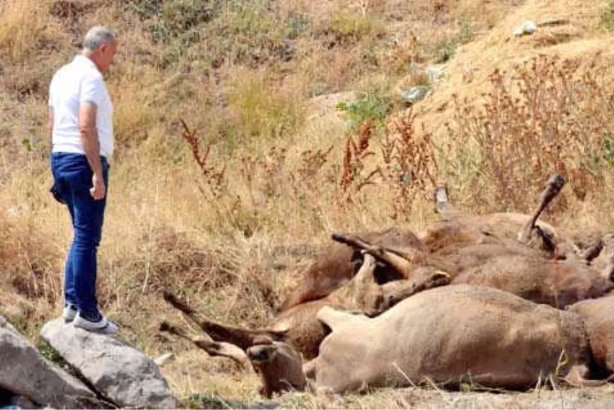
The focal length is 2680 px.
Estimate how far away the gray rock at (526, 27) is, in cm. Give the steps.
Opposite edges: (513, 32), (537, 28)
Physical size ≈ 28.7 cm
Size in the image = √((537 − 513)² + (32 − 28)²) = 24 px
Depth = focal length × physical size ÷ size in the image = 2680 × 28.7 ÷ 24 = 3204.8 cm
